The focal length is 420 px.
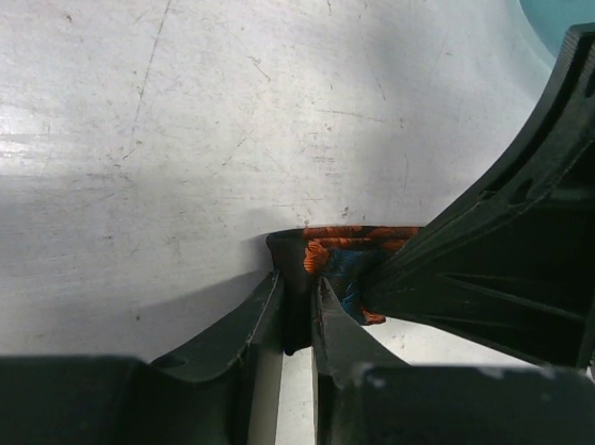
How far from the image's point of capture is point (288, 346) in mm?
149

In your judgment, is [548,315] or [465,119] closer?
[548,315]

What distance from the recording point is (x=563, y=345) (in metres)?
0.14

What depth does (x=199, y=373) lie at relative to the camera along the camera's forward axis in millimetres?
66

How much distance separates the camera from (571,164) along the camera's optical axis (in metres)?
0.10

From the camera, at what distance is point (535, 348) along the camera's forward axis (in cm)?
13.9

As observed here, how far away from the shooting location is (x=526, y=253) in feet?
0.43

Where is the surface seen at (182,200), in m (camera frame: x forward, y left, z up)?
(0.138, 0.037, 0.007)

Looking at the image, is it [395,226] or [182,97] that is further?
[395,226]

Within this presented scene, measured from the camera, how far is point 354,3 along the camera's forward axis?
18.4cm

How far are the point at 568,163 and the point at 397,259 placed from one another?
7.1 centimetres

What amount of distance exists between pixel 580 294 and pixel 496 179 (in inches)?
1.77

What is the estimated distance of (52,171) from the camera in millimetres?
114

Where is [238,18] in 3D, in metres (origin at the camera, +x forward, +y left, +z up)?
(0.148, 0.020, 0.071)

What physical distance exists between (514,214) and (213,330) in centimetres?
9.0

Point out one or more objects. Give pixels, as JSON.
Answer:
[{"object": "tie", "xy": [293, 285]}]

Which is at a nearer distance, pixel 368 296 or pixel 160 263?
pixel 160 263
